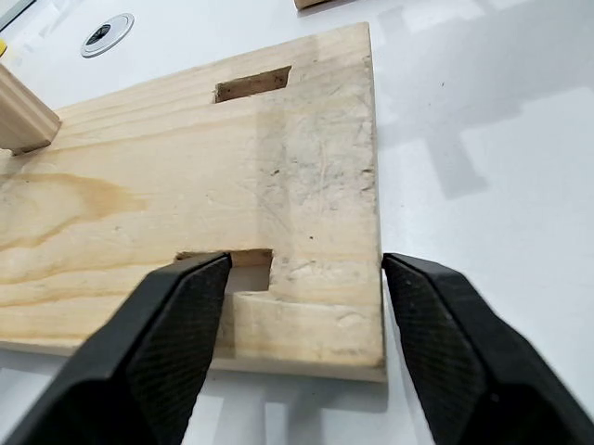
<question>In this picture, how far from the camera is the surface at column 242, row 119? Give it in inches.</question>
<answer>The surface at column 242, row 119 sits about 5.1 in away.</answer>
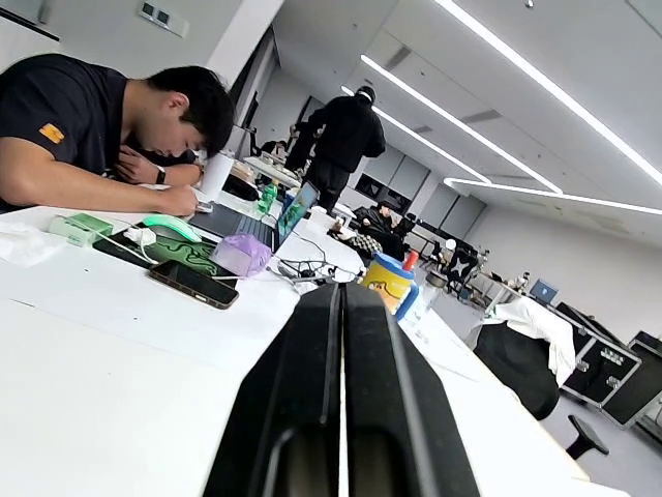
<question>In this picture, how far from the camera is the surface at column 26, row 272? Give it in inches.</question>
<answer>The surface at column 26, row 272 sits about 15.6 in away.</answer>
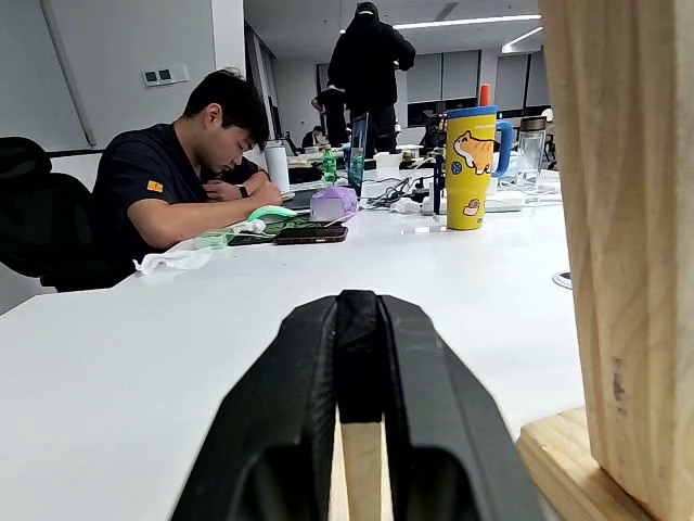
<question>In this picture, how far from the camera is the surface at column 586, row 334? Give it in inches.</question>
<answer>The surface at column 586, row 334 sits about 5.2 in away.</answer>
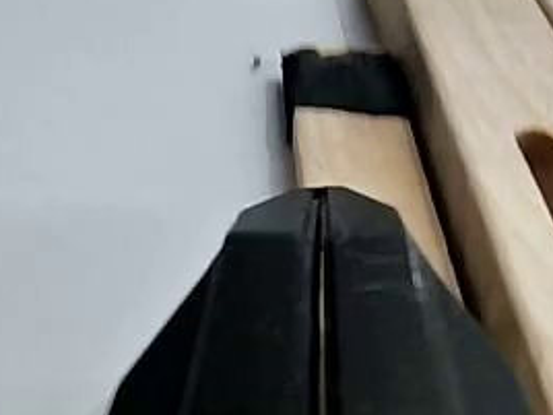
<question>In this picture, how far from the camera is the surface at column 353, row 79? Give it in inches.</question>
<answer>The surface at column 353, row 79 sits about 5.1 in away.</answer>
